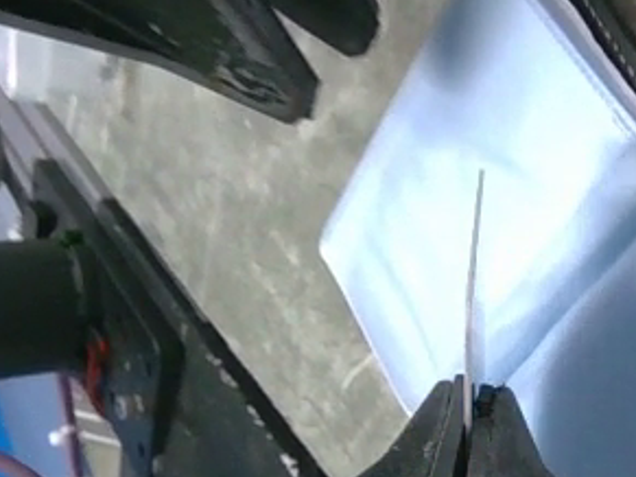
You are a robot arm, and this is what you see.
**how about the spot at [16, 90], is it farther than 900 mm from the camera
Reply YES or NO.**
NO

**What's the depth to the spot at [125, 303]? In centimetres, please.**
41.7 cm

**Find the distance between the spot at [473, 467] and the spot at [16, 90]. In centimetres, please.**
35.0 cm

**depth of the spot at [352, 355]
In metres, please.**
0.273 m

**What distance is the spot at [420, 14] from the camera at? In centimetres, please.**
23.3 cm

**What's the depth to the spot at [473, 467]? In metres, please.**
0.103 m

